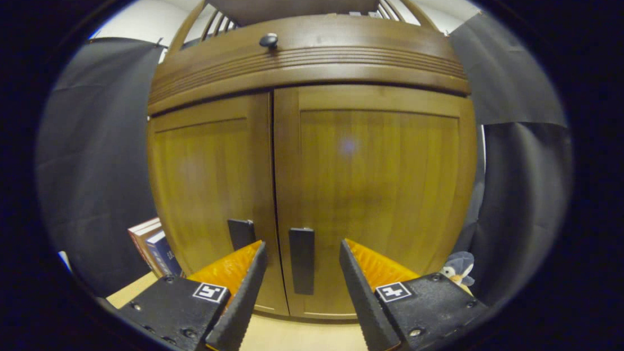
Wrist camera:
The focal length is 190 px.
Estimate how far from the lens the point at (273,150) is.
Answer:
0.216 meters
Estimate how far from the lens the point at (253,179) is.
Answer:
0.223 meters
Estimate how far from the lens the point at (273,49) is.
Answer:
0.178 meters
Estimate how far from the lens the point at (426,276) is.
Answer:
0.074 meters
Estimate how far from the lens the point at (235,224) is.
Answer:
0.235 meters
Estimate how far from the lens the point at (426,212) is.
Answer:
0.204 meters
